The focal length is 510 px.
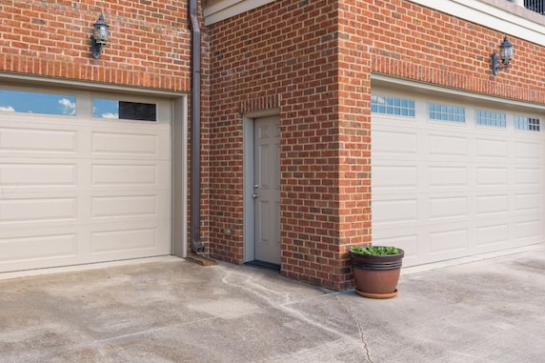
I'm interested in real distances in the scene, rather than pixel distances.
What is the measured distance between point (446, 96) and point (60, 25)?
5314 mm

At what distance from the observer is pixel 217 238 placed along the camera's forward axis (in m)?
7.57

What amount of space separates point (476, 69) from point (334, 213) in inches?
137

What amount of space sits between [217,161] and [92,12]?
258cm

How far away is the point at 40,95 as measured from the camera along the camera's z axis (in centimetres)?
657

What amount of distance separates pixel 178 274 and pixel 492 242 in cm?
506

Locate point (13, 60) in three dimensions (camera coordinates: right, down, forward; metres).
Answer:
(-3.04, -1.42, 6.05)

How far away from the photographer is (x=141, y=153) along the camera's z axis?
24.3ft

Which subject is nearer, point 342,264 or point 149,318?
point 149,318

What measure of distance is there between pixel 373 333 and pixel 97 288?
3.15 m

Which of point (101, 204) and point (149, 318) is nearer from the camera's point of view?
point (149, 318)

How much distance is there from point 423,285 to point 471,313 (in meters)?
1.13

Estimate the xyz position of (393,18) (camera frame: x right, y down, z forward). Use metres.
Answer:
(1.50, -2.01, 6.30)

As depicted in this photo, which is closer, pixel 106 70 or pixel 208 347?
pixel 208 347

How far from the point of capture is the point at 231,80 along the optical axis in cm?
728

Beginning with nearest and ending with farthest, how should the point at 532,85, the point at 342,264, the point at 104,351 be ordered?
the point at 104,351, the point at 342,264, the point at 532,85

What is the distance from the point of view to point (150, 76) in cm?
707

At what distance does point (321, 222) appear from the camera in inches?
232

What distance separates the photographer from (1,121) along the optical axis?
20.7ft

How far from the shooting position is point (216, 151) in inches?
297

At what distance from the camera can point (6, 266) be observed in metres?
6.39

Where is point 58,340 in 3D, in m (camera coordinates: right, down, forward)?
(-1.69, 1.25, 4.08)

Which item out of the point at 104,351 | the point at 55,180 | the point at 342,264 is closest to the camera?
the point at 104,351
